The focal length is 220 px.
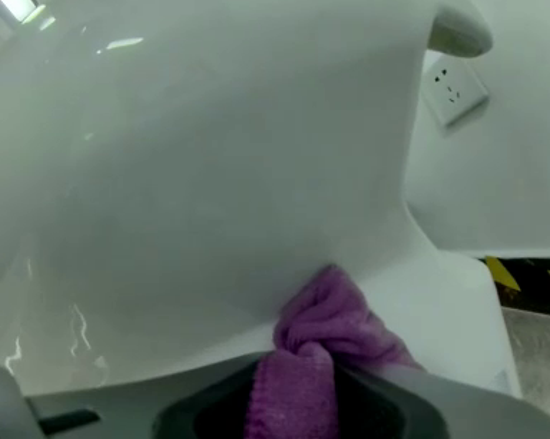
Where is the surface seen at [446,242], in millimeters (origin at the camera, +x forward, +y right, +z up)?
(338, 327, -38)

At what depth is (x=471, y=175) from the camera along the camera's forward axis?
0.249 m

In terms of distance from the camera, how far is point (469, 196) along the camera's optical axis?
26.5cm

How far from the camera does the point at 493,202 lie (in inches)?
8.83

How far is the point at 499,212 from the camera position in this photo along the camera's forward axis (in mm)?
219

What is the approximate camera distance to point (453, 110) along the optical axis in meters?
0.239

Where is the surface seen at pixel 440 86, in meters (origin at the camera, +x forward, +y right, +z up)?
(0.242, 0.235, 0.206)

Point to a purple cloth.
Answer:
[325, 323]

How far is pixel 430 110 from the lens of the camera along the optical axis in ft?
0.920

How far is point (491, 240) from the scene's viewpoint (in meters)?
0.241

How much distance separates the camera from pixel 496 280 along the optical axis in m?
0.237

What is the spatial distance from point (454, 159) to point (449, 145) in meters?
0.024

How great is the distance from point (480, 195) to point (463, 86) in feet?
0.529
